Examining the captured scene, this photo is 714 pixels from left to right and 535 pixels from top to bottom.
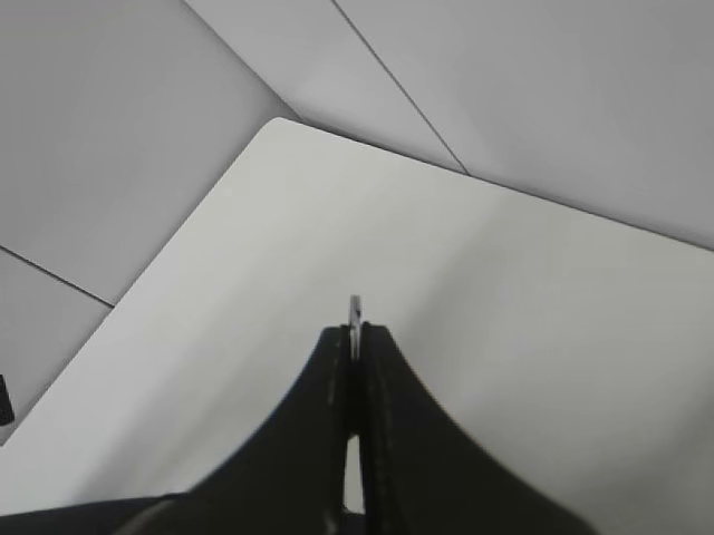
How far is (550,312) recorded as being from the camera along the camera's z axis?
1.008ft

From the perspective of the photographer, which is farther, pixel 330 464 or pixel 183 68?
pixel 183 68

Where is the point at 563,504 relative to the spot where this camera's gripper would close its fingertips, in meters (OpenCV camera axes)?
(0.093, 0.090, 0.128)

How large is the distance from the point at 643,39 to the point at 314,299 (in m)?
0.32

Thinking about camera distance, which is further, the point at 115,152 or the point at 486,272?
the point at 115,152

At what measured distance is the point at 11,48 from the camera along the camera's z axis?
58.7 cm

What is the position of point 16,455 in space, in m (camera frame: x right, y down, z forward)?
(-0.424, 0.257, 0.679)

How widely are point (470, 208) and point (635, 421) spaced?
18.7 centimetres

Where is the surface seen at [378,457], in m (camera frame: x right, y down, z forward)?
(0.002, 0.028, 0.072)

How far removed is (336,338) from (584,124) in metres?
0.20

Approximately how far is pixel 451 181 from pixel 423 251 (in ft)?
0.21

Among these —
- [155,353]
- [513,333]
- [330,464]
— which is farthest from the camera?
[155,353]

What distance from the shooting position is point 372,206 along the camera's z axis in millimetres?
477

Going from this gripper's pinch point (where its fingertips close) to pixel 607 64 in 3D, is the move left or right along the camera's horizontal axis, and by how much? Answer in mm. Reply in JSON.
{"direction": "right", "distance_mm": 95}

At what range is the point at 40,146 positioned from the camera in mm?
631

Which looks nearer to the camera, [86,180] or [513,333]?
[513,333]

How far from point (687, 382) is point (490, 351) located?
10.2 cm

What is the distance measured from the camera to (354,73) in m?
0.42

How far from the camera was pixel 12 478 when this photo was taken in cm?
64.8

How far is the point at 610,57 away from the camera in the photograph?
205 millimetres

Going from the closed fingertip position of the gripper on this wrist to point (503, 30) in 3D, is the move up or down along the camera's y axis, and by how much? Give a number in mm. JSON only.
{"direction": "up", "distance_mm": 119}

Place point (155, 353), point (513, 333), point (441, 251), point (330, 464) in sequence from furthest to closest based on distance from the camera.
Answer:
point (155, 353) → point (441, 251) → point (513, 333) → point (330, 464)

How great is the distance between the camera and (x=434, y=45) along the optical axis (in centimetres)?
29.2

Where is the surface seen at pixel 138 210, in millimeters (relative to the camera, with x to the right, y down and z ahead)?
(-285, -48, 709)

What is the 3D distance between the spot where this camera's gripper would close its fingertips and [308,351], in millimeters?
313

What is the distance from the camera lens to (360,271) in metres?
0.44

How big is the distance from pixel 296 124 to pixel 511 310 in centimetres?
43.2
